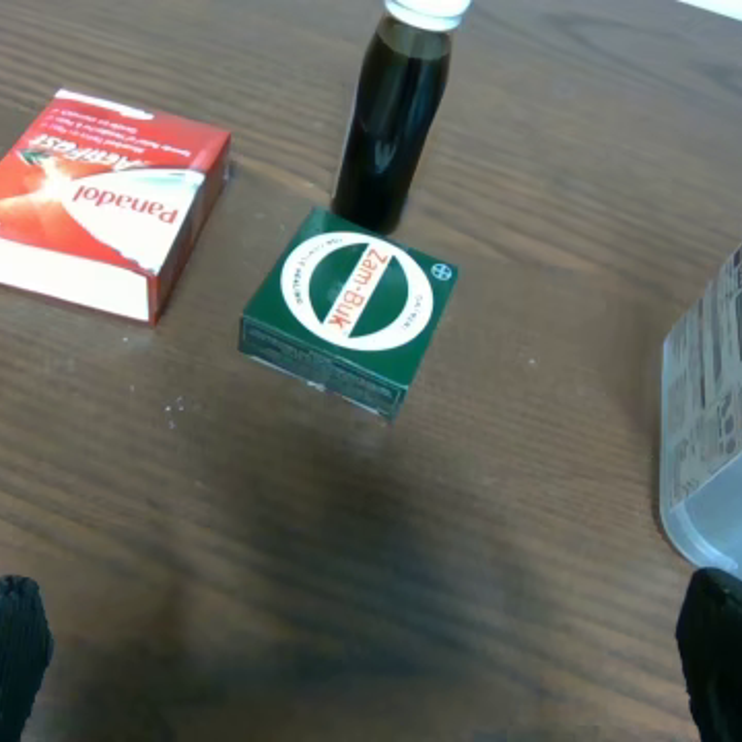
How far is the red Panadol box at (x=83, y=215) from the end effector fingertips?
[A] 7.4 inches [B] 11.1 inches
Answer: [A]
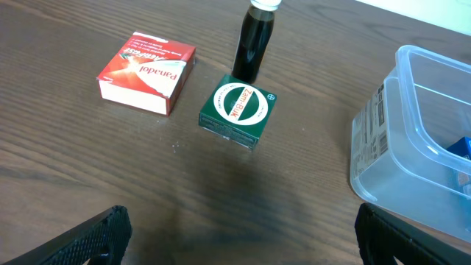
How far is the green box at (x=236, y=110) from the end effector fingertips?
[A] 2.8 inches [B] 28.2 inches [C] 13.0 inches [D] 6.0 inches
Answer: [D]
